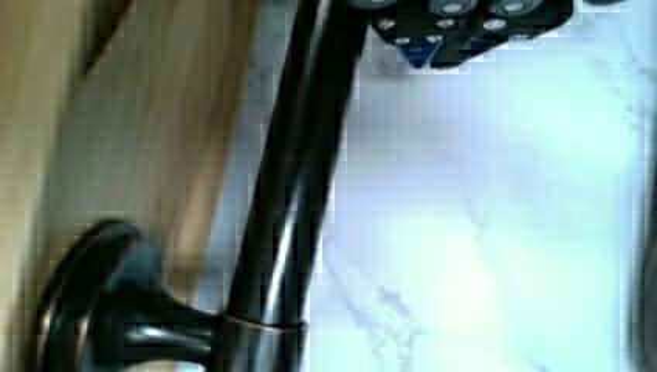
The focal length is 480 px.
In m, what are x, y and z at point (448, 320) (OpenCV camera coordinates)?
(0.053, 0.065, 0.224)

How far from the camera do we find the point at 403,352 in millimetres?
223

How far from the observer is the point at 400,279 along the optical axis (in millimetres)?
226

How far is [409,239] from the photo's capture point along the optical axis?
0.745ft

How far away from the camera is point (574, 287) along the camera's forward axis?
8.85 inches

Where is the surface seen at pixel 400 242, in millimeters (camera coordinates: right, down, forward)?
(31, 29, 227)

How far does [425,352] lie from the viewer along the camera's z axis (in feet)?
0.730

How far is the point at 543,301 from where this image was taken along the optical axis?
0.736 ft

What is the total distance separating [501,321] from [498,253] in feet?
0.103

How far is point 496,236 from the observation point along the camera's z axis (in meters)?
0.227

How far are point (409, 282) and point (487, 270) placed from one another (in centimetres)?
3.7

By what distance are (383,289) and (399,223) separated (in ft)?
0.103

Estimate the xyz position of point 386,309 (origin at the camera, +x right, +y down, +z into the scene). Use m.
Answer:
(0.024, 0.060, 0.225)

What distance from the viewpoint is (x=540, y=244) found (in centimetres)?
22.6

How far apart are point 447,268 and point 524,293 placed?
38mm

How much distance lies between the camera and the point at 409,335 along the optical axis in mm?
223

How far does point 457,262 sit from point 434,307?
24 mm

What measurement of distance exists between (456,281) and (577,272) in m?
0.057
